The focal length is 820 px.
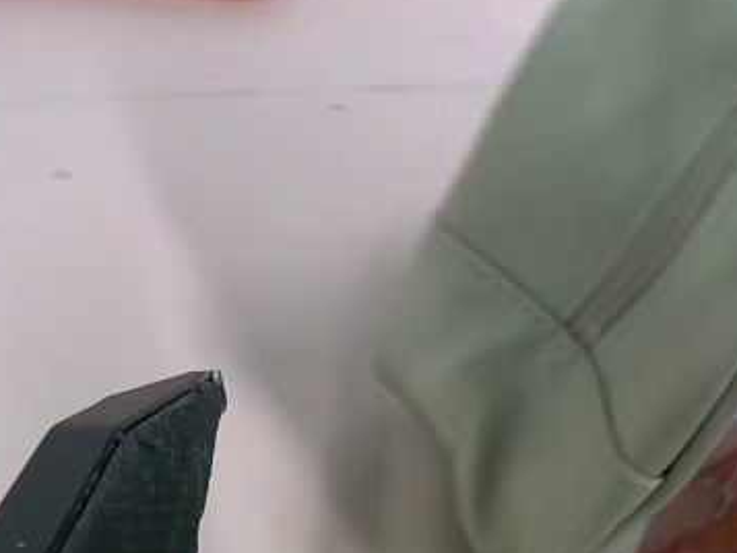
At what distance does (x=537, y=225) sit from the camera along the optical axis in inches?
6.51

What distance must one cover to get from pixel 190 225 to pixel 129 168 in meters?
0.033

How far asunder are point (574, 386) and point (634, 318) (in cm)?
2.0

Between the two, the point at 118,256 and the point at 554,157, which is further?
the point at 118,256

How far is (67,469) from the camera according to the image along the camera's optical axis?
7.3 centimetres

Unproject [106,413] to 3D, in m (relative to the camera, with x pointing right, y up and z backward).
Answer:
(-0.027, -0.014, -0.085)

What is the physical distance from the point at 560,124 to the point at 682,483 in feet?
0.240

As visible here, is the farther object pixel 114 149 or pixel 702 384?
pixel 114 149

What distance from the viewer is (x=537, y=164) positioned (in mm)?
165

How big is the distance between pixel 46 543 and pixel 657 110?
0.407 ft

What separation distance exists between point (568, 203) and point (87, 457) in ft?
0.364

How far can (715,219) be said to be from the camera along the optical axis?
0.136 meters

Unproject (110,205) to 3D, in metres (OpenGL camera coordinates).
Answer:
(-0.081, 0.022, -0.268)

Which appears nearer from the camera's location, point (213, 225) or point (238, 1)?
point (213, 225)

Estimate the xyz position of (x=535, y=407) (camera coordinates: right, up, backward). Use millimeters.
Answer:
(35, -28, -169)

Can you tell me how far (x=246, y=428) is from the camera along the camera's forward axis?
0.218m

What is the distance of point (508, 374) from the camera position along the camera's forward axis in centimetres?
17.3

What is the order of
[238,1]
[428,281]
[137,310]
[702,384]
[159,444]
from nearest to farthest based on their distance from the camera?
1. [159,444]
2. [702,384]
3. [428,281]
4. [137,310]
5. [238,1]

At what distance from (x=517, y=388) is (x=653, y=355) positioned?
3.6cm

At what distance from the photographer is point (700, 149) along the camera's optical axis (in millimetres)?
139

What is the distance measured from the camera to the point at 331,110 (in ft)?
1.154

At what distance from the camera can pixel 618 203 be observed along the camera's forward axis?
0.493 feet

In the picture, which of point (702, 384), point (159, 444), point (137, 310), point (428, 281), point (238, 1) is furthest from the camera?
point (238, 1)
